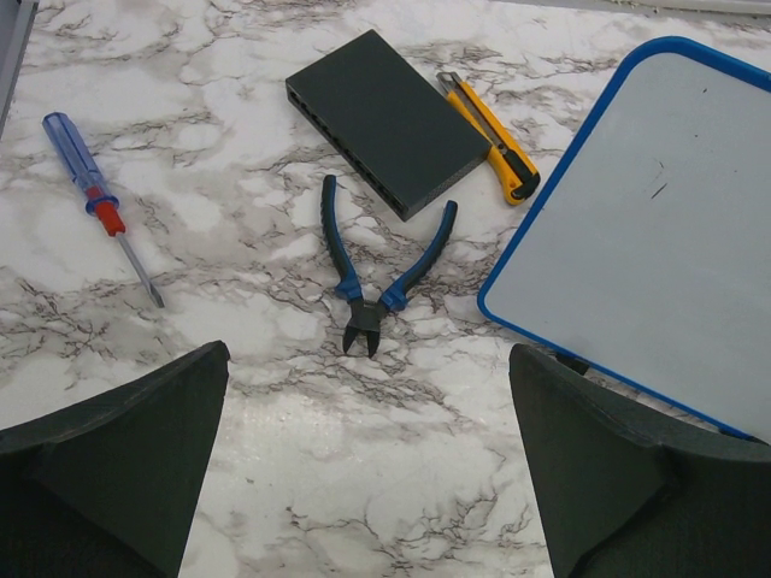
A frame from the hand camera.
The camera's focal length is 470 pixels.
Operator: So is the black box at (398, 131) left of the fingers, or right of them?
Robot: Right.
Operator: How far the fingers are from the yellow utility knife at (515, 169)?
Robot: 31 cm.
Operator: Along the approach axis only, how far from the fingertips to the black box at (398, 131)?
Robot: 28 cm.
Operator: Which way is the blue screwdriver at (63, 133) from the fingertips, left or right, and how far?
Robot: 25 cm left.
Operator: Along the approach vector, what's the offset from the TCP to the blue screwdriver?
Robot: 26 cm.
